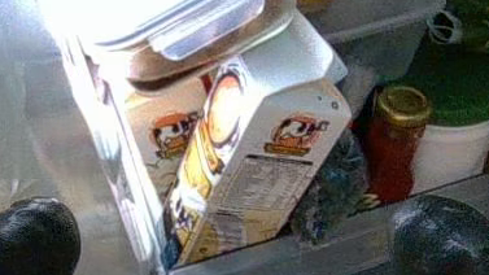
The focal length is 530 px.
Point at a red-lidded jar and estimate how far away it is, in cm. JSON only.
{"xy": [402, 108], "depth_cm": 36.6}
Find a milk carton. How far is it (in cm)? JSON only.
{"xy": [276, 114], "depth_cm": 31.1}
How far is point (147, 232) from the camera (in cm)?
40.7
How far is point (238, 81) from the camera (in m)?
0.327
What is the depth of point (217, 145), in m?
0.346
